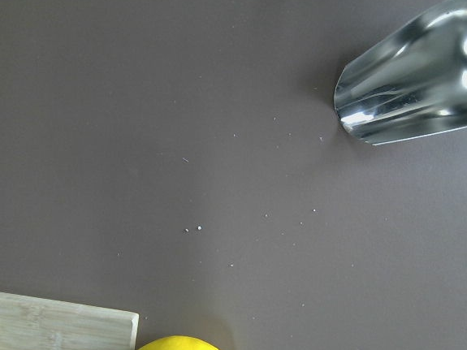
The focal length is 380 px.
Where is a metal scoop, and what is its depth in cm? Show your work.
Position in the image: (441, 75)
Opposite edges: (416, 18), (444, 131)
Size in pixels = √((444 − 416)² + (131 − 18)²) = 116 px
True size ≈ 9.2 cm
Depth = focal length × true size ÷ size in pixels = 380 × 9.2 ÷ 116 = 30.1 cm
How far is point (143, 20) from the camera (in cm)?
31.3
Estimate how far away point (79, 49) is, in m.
0.313
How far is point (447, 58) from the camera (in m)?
0.296
